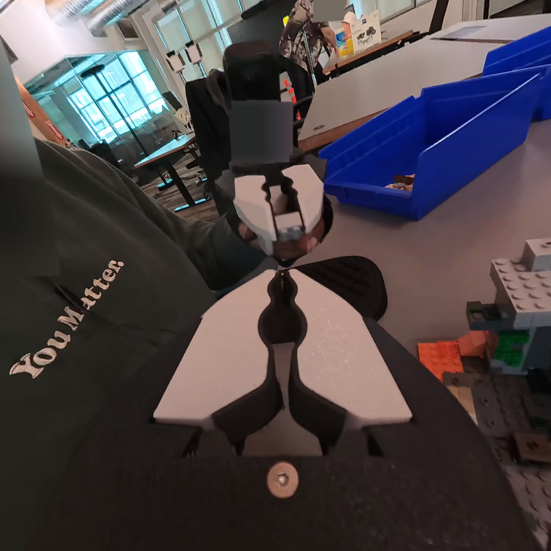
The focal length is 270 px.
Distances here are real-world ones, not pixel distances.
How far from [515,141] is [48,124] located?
5428mm

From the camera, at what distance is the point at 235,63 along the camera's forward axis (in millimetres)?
223

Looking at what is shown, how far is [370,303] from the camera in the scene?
29.1cm

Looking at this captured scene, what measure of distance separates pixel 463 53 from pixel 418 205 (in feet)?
2.767

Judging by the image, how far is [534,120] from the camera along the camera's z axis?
19.70 inches

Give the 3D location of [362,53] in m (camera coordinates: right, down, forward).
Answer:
(0.756, -1.897, 2.418)

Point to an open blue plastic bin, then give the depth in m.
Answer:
[447, 166], 0.374 m

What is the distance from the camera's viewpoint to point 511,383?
0.194m

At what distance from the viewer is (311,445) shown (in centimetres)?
21.9

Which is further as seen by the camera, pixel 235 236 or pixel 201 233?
pixel 201 233

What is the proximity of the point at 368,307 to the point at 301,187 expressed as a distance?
0.154 meters

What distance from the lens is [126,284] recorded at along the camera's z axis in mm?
277

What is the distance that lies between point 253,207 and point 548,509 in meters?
0.257

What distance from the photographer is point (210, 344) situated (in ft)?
0.273

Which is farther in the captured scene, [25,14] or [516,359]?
[25,14]

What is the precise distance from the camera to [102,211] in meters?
0.318

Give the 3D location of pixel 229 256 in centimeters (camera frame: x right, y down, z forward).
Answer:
(-6.7, -2.5, 39.7)

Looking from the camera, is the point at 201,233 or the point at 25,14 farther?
the point at 25,14
